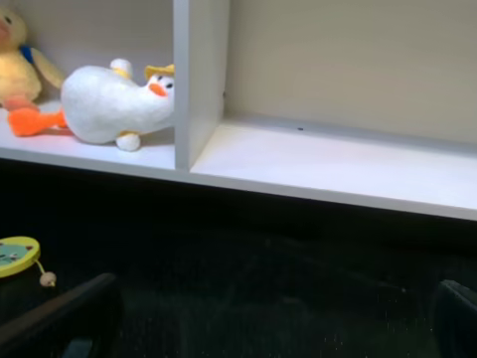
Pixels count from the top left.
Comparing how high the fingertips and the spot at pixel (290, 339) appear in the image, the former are higher.
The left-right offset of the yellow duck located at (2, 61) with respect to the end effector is 31.8 centimetres to the left.
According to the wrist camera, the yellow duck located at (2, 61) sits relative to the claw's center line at 2.3 centimetres up.
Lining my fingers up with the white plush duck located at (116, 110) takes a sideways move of 15.7 centimetres to the left.
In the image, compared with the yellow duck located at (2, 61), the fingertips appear lower.
